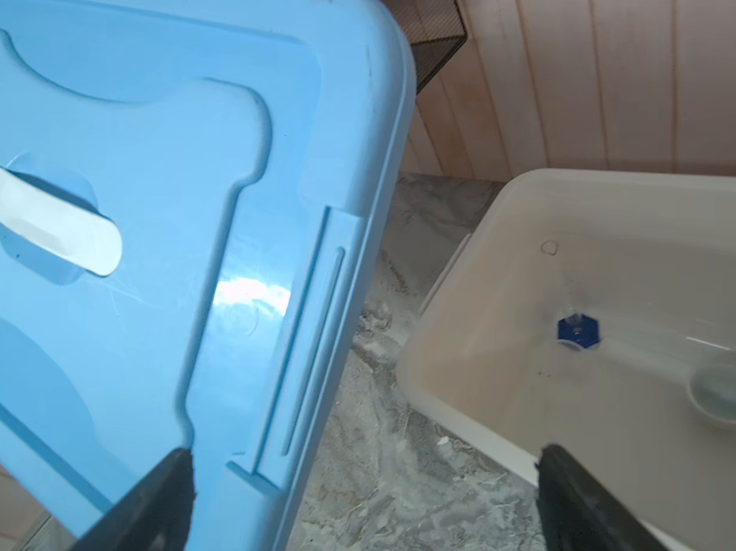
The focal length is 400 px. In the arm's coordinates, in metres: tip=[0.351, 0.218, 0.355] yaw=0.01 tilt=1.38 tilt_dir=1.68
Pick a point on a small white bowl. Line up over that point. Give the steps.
Small white bowl: pixel (723, 392)
Where the gripper would land: below the picture
Offset right in the picture: about 0.167 m
Offset up in the picture: about 0.130 m
Picture right, in the arm's axes = (cos(yaw), sin(yaw)) = (cos(0.01), sin(0.01)) = (1.000, 0.010)
Picture up, in the arm's axes = (-sin(yaw), cos(yaw)) = (-0.010, 1.000)
Move = offset right * picture right + offset up * picture up = 0.167 * (1.000, 0.010) + 0.130 * (-0.010, 1.000) = (0.166, 0.132) m
Target = tip + move = (0.351, 0.218) + (0.166, 0.132) = (0.517, 0.350) m
Length of the move = sqrt(0.166^2 + 0.132^2) = 0.212 m
Lined up to begin with (within 0.02 m)? 0.212 >= 0.02, so no
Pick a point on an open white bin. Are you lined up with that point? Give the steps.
Open white bin: pixel (686, 182)
Where the gripper would land: below the picture
Offset right in the picture: about 0.186 m
Offset up in the picture: about 0.205 m
Picture right, in the arm's axes = (cos(yaw), sin(yaw)) = (cos(0.01), sin(0.01)) = (1.000, 0.010)
Picture up, in the arm's axes = (-sin(yaw), cos(yaw)) = (-0.010, 1.000)
Move = offset right * picture right + offset up * picture up = 0.186 * (1.000, 0.010) + 0.205 * (-0.010, 1.000) = (0.184, 0.207) m
Target = tip + move = (0.351, 0.218) + (0.184, 0.207) = (0.535, 0.425) m
Length of the move = sqrt(0.184^2 + 0.207^2) = 0.277 m
Lined up (within 0.02 m)? 0.277 >= 0.02, so no
